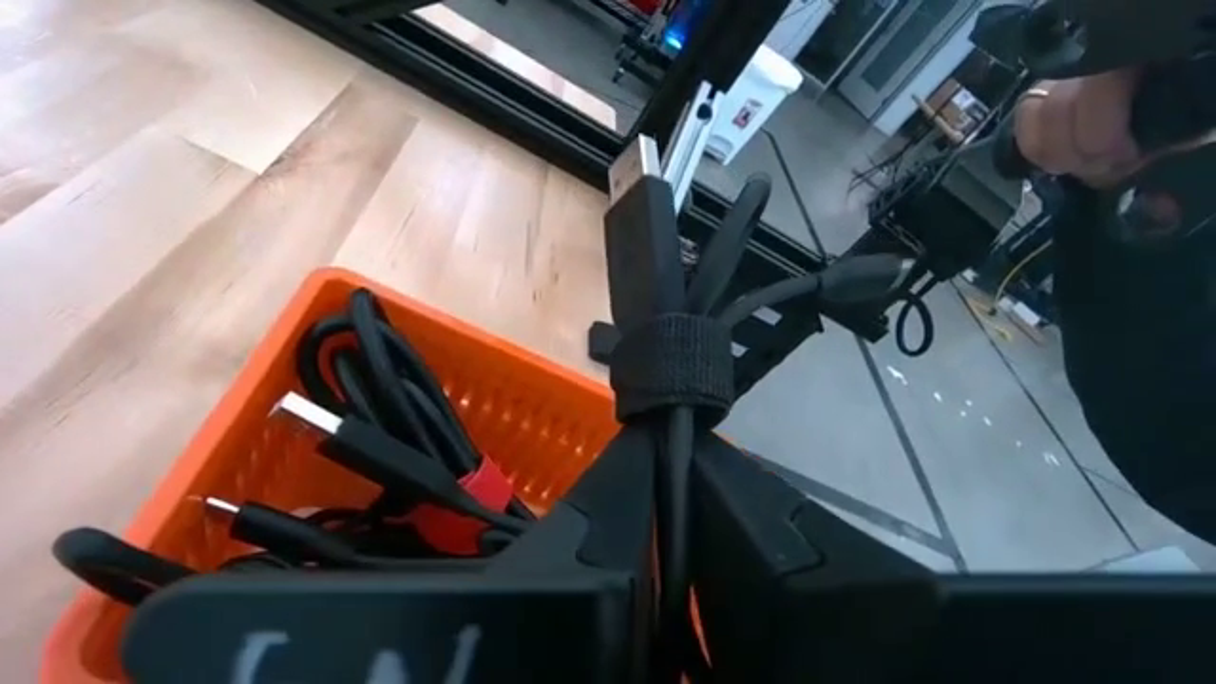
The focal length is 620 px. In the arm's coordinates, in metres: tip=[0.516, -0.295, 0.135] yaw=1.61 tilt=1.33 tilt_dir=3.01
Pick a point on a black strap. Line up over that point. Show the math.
Black strap: at (664, 361)
Where the gripper would land: (669, 454)
Error right in the image ≈ -0.011 m
Error up in the image ≈ 0.003 m
Image right, in the arm's axes = (cos(yaw), sin(yaw)) = (cos(1.61), sin(1.61)) = (-0.039, 0.999)
Image up, in the arm's axes = (-sin(yaw), cos(yaw)) = (-0.999, -0.039)
Move = error right · image right + error up · image up = -0.011 · (-0.039, 0.999) + 0.003 · (-0.999, -0.039) = (-0.003, -0.011) m
Target = tip + move = (0.516, -0.295) + (-0.003, -0.011) = (0.513, -0.306) m
Distance to move = √((-0.003)² + (-0.011)²) = 0.011 m
Already lined up (within 0.02 m)? 0.011 < 0.02, so yes
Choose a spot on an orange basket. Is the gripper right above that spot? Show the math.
Orange basket: at (506, 388)
Where the gripper would land: (669, 454)
Error right in the image ≈ -0.010 m
Error up in the image ≈ 0.071 m
Image right, in the arm's axes = (cos(yaw), sin(yaw)) = (cos(1.61), sin(1.61)) = (-0.039, 0.999)
Image up, in the arm's axes = (-sin(yaw), cos(yaw)) = (-0.999, -0.039)
Move = error right · image right + error up · image up = -0.010 · (-0.039, 0.999) + 0.071 · (-0.999, -0.039) = (-0.071, -0.013) m
Target = tip + move = (0.516, -0.295) + (-0.071, -0.013) = (0.445, -0.308) m
Distance to move = √((-0.071)² + (-0.013)²) = 0.072 m
Lined up (within 0.02 m)? 0.072 ≥ 0.02, so no
